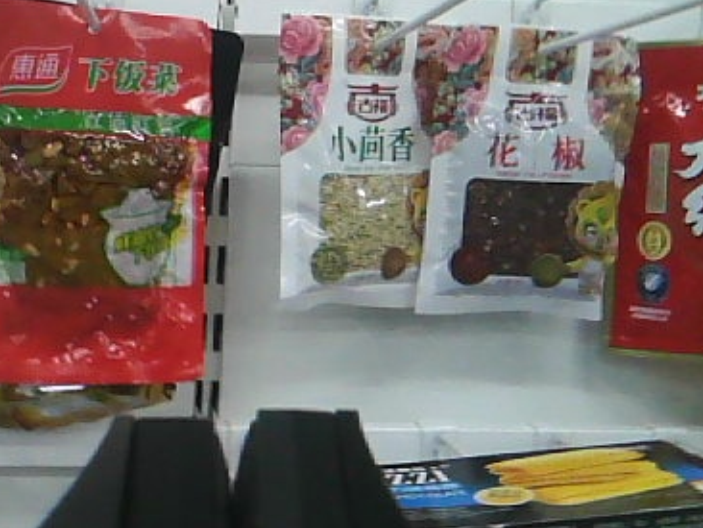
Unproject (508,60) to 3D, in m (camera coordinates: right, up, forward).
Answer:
(0.101, 0.133, 0.633)

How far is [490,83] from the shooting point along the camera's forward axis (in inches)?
24.96

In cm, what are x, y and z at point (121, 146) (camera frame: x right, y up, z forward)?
(-13.4, 6.9, 54.3)

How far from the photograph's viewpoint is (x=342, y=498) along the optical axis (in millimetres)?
99

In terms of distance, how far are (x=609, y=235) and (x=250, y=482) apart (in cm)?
59.1

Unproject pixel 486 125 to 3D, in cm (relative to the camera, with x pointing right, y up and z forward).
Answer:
(8.8, 9.1, 63.5)

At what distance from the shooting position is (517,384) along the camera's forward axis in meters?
0.72

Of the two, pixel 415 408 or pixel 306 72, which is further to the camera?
pixel 415 408

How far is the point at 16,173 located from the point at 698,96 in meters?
0.46

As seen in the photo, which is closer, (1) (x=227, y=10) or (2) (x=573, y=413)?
(1) (x=227, y=10)

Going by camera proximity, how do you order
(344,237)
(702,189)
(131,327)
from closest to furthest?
(131,327)
(344,237)
(702,189)

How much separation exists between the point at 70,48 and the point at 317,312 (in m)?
0.26

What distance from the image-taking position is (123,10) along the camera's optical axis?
59.6 cm

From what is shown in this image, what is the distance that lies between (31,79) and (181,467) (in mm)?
470

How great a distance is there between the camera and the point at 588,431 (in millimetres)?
716

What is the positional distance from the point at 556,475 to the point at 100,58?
338mm

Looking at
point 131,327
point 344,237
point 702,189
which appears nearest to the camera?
point 131,327

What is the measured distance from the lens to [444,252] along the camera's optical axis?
64.0 cm

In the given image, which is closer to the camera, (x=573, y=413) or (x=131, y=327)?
(x=131, y=327)

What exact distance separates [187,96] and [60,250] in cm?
12.1

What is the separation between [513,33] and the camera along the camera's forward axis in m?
0.63

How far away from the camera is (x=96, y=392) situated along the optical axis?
562 mm

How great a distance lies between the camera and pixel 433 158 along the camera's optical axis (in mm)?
632
